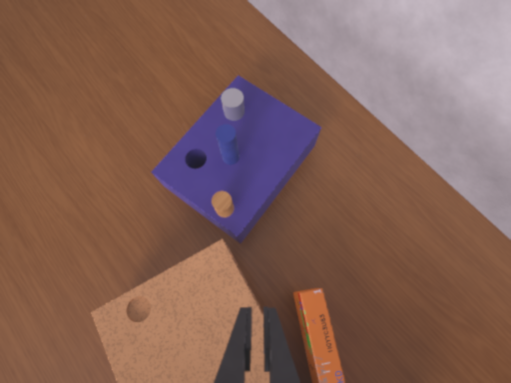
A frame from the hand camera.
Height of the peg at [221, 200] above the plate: 0.03 m
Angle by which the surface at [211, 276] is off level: 0 degrees
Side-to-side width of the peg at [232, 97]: 0.02 m
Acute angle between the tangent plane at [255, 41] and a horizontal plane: 0 degrees
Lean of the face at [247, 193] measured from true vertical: 90 degrees
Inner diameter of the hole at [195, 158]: 0.02 m
